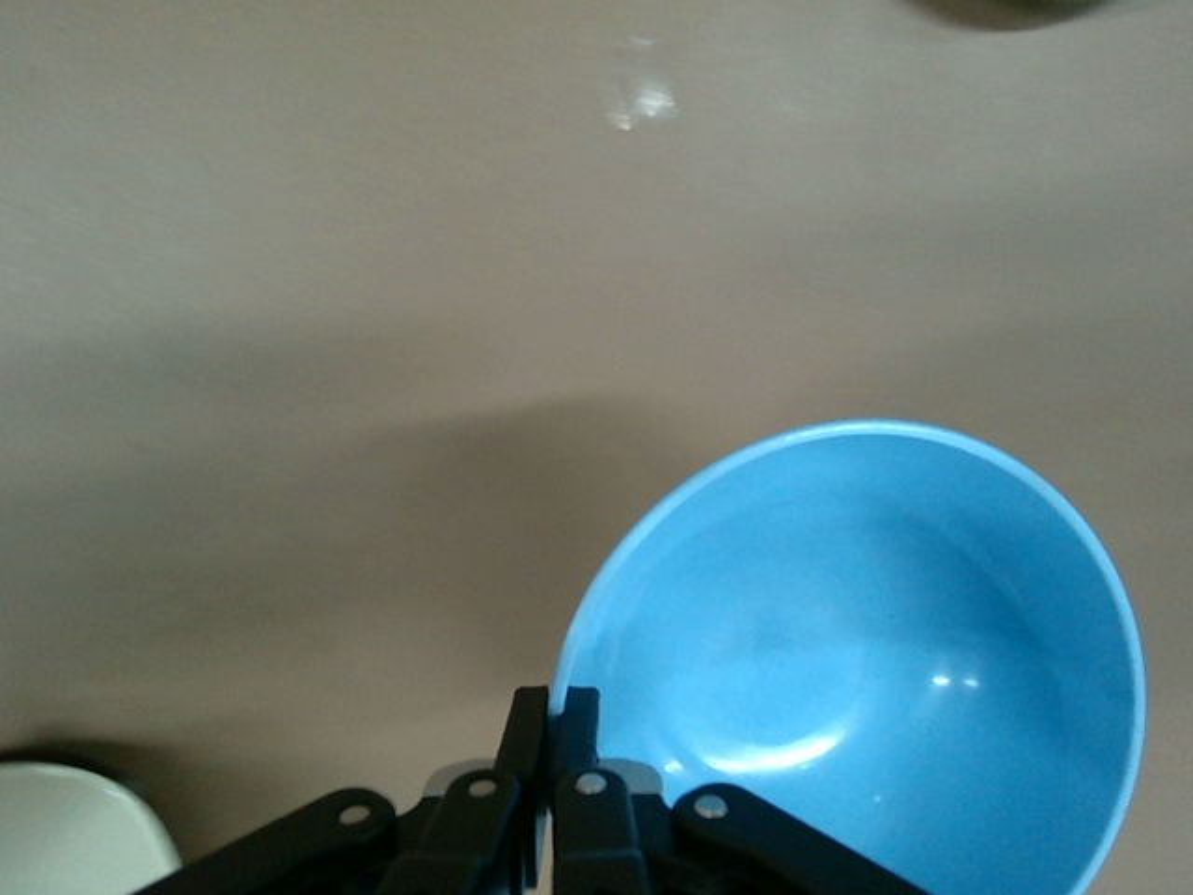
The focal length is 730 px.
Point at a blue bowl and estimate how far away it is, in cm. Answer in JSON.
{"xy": [867, 625], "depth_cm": 19.3}
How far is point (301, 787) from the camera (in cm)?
36.4
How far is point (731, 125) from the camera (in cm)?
29.0
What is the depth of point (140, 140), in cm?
27.1
